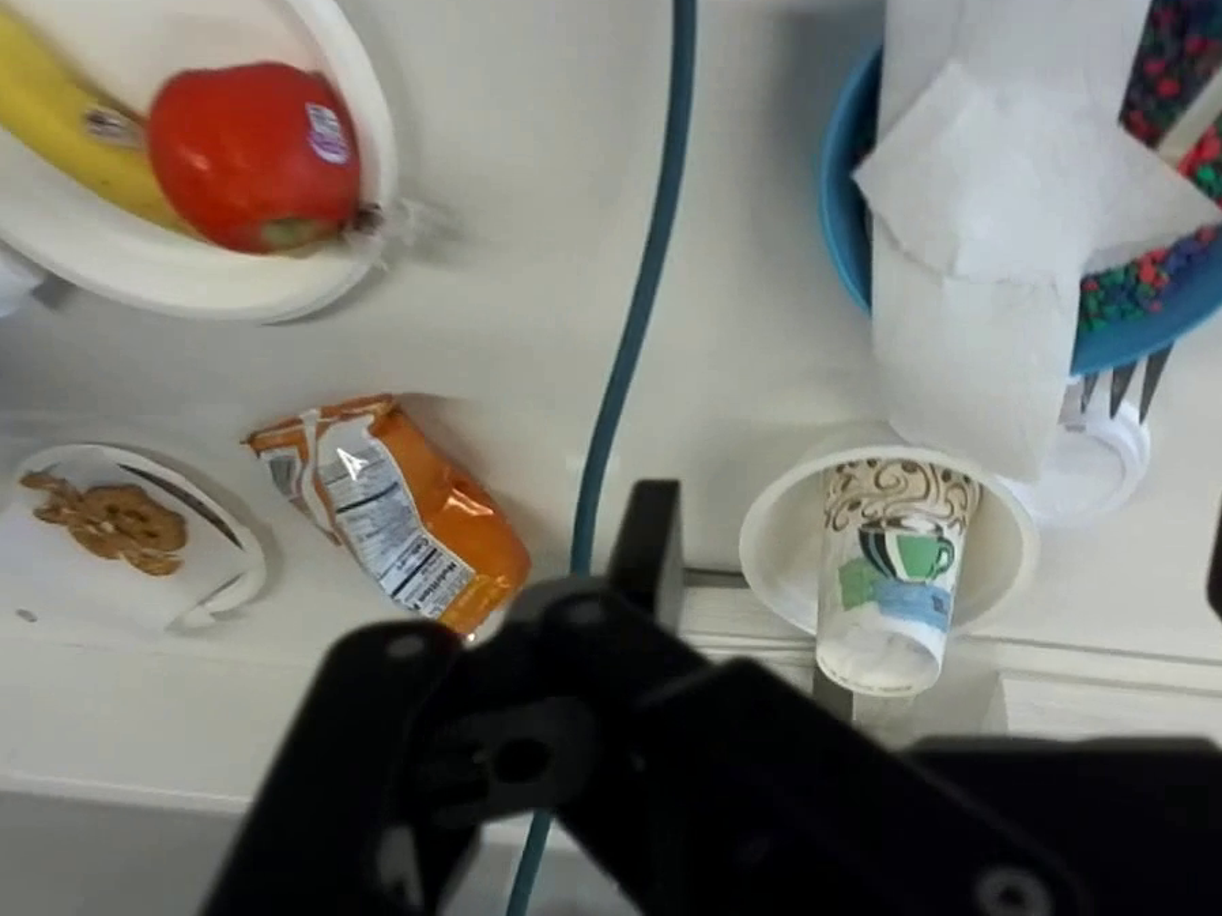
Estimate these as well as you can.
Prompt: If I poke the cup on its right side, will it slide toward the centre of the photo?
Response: yes

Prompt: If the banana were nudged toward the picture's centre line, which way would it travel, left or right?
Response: right

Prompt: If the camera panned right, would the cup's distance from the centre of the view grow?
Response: no

